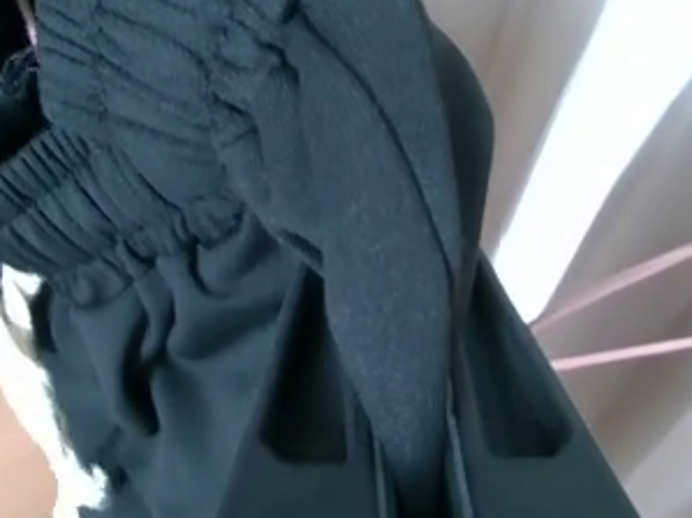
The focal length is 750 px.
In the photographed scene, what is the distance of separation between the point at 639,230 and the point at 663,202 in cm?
4.3

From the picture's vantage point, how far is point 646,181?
0.71 m

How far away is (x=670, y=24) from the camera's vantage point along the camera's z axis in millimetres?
631

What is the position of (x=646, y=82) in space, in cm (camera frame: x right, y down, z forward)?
(26.9, -15.9, 66.9)

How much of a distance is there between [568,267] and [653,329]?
116 mm

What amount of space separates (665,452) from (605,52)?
450 millimetres

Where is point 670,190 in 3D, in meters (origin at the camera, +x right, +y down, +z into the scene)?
(0.300, -0.063, 0.695)

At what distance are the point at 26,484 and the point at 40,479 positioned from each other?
0.02 meters

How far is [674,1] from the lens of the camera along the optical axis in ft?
2.04

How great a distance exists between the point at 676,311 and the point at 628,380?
140 millimetres

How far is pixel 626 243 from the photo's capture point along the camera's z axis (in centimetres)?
76.0

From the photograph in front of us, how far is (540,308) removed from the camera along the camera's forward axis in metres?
0.90

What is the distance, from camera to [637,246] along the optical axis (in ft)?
2.46

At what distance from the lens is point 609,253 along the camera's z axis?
30.85 inches

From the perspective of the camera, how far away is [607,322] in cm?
83.1

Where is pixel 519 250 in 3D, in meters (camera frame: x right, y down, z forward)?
(0.206, -0.010, 0.891)

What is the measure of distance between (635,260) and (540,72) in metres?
0.21

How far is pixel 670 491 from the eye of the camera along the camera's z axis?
864 mm
